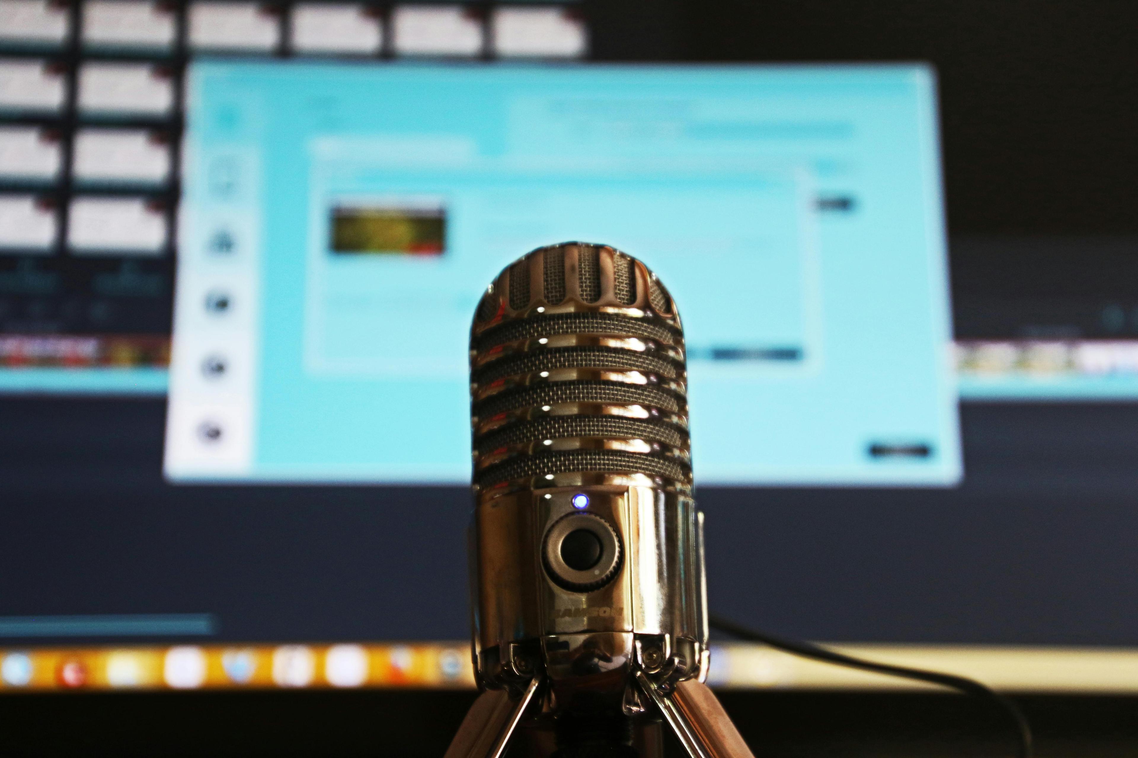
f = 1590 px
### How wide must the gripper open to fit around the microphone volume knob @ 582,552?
0.018 meters

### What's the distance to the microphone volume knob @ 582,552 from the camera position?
0.349 meters

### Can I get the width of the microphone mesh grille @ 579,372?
0.048 meters

